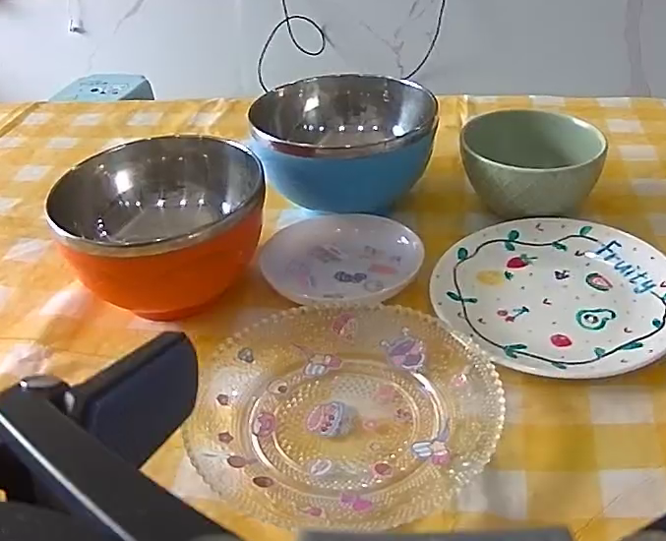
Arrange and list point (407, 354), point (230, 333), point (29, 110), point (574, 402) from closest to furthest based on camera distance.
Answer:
1. point (574, 402)
2. point (407, 354)
3. point (230, 333)
4. point (29, 110)

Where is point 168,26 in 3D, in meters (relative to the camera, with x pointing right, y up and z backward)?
(-0.383, 0.538, -1.579)

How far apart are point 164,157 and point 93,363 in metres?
0.129

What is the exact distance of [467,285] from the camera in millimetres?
394

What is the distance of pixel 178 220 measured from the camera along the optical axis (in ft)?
1.346

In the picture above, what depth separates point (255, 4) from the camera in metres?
1.526

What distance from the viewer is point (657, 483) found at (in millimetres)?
277

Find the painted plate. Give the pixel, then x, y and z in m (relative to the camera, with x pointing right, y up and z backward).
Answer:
[560,297], at (0.119, -0.016, -0.379)

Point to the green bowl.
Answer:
[533, 158]

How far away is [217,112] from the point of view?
63.5cm

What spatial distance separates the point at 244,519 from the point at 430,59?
4.569 feet

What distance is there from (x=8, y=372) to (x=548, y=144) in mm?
360

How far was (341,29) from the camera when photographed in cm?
153.0

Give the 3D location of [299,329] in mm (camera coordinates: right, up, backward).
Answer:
(-17, -29, -370)

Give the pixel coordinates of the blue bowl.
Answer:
(341, 143)

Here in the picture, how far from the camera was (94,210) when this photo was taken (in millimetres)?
404

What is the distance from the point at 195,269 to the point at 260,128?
0.137 m

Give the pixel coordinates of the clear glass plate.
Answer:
(344, 411)

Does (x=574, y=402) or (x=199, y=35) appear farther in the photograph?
(x=199, y=35)

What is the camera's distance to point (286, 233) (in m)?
0.438

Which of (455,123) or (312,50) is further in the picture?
(312,50)

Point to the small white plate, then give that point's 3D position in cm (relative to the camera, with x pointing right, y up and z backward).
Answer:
(341,257), at (0.5, 0.8, -43.1)
